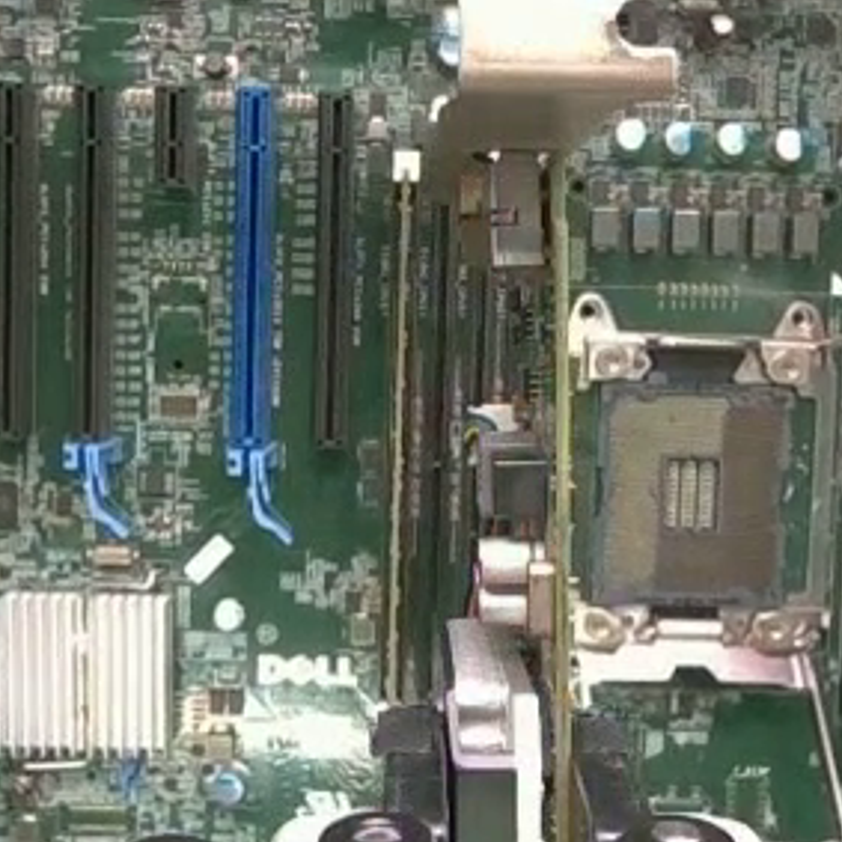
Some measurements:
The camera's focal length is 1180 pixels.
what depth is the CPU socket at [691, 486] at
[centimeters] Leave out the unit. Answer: 30.9
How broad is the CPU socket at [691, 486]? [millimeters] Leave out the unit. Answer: 48
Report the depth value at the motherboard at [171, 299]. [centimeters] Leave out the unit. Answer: 30.2
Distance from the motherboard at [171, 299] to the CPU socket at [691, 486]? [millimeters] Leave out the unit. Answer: 144
